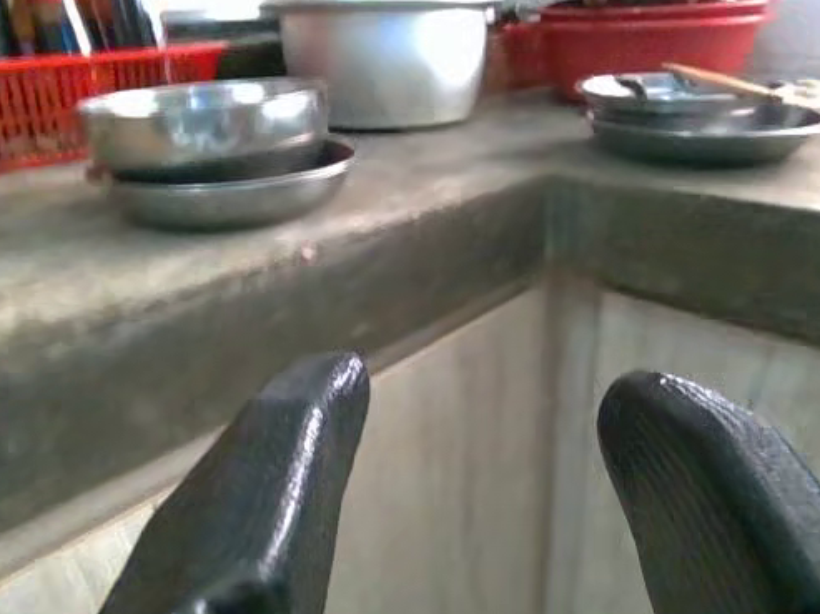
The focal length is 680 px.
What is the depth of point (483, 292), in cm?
48.0
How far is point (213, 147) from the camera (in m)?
0.368
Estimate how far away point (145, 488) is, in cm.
31.8
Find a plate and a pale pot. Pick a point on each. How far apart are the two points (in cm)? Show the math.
Plate: pixel (235, 203), depth ≈ 37.6 cm
Pale pot: pixel (385, 54), depth ≈ 62.1 cm
Difference in the image plane ≈ 19.0 cm
Depth difference = 62.1 − 37.6 = 24.5 cm
Distance = √(difference in the image plane² + depth difference²) = √(19.0² + 24.5²) = 31.0 cm
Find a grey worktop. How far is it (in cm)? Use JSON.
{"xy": [403, 212], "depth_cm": 40.7}
